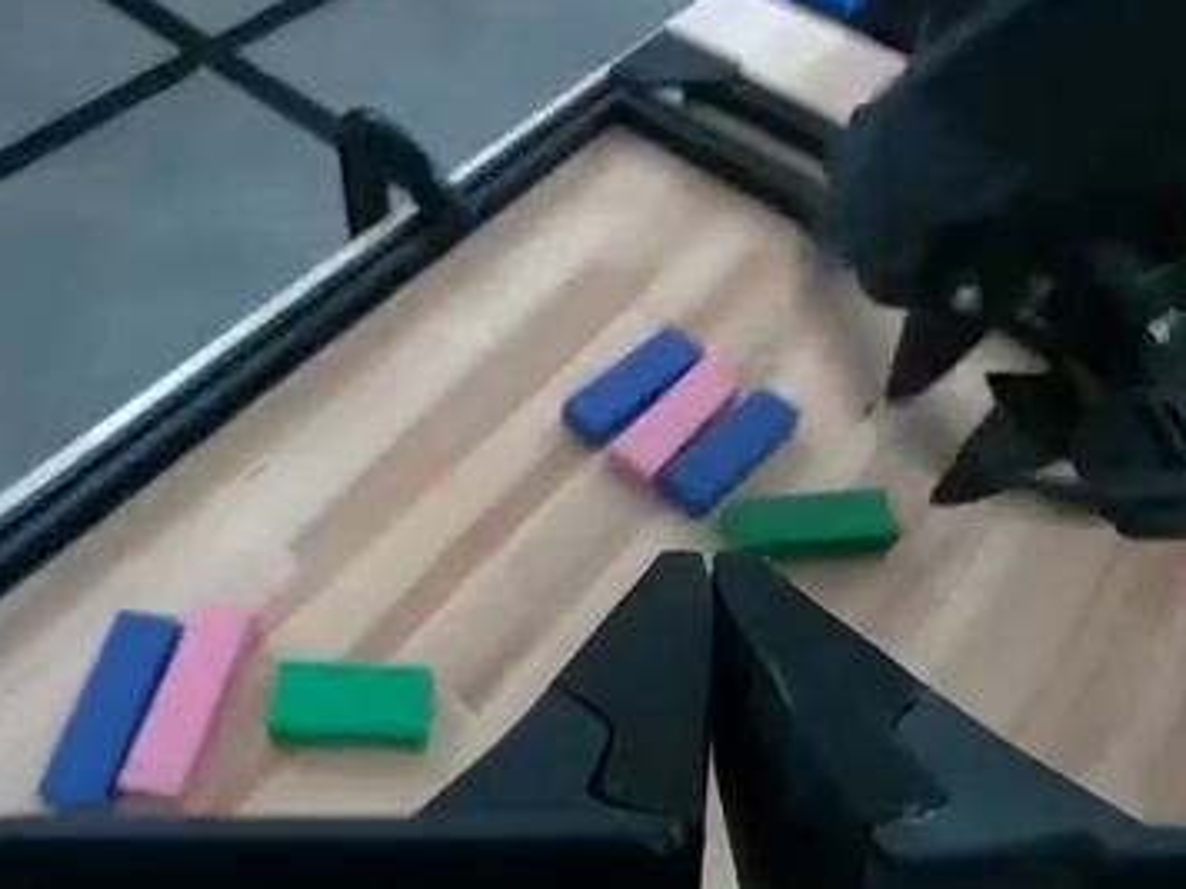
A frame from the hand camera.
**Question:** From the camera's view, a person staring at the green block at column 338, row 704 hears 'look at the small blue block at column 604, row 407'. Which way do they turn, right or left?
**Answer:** Right

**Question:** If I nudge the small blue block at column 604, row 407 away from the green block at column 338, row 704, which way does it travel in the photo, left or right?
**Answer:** Right

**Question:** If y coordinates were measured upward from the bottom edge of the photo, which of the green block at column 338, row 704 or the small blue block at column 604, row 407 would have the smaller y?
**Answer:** The green block

